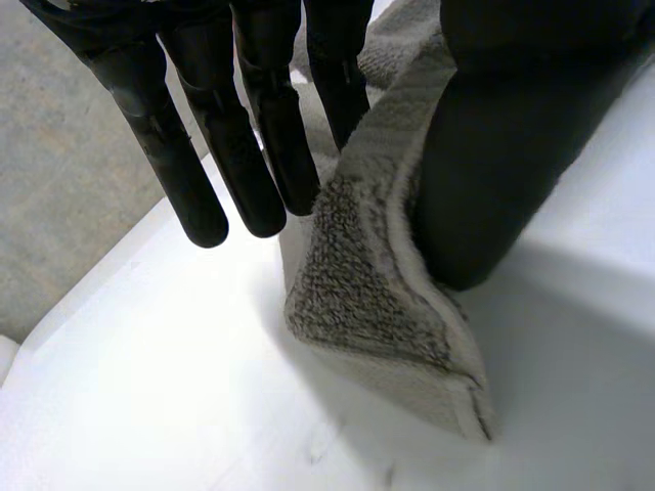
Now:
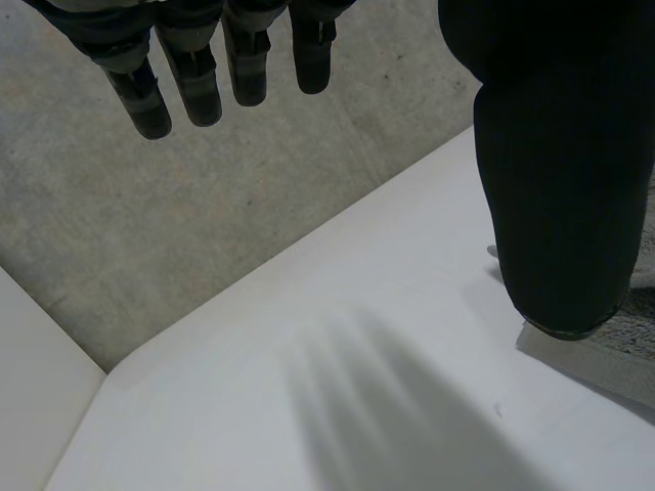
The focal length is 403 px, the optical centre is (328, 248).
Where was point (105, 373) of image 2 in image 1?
[19, 344]
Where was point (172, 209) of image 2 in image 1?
[46, 139]
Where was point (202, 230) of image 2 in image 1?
[91, 160]
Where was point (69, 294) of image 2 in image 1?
out of view
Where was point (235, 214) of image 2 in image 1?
[127, 135]
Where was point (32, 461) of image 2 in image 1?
out of view
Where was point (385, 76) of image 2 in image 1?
out of view
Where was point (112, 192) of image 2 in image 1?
out of view
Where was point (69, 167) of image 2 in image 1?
out of view
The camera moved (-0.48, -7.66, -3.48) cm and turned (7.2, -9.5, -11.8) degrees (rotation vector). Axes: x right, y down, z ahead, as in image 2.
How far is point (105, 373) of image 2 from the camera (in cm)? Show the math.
Match in image 1: (19, 344)
Lens distortion: small
Corrected for the turn = (19, 344) rotated by (-7.2, 9.5, 11.8) degrees = (91, 331)
Disparity in y = 331 − 373 = -42 px
Pixels from centre = 331 − 248 = 83 px
Depth = (focal length × move down − pixels from centre × move ahead) ÷ disparity = (403 × (-7.66) − 83 × (-3.48)) ÷ (-42) = (-3086.98 − (-288.84)) ÷ (-42) = -2798.14 ÷ (-42) = 66.6 cm
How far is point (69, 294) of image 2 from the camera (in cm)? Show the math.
Match in image 1: out of view, so can't triangulate
Depth by eye ≈ 63.2 cm
